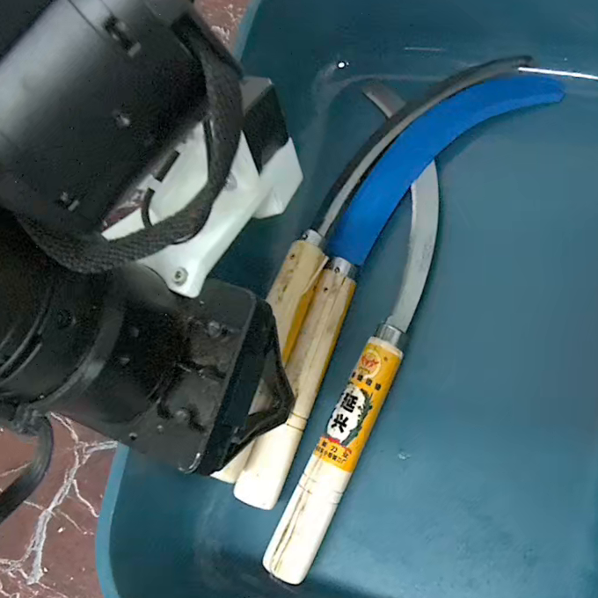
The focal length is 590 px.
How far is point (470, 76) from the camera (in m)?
0.35
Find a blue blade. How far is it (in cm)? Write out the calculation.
Pixel: (490, 98)
Endpoints: (327, 243), (531, 74)
Span in pixels = sqrt((531 - 327)**2 + (243 - 74)**2) = 265 px
Actual span ~ 15.3 cm
Depth = focal length * actual span / span in pixels = 590 * 15.3 / 265 = 34.1 cm
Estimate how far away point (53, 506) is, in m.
0.37
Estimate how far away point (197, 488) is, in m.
0.33
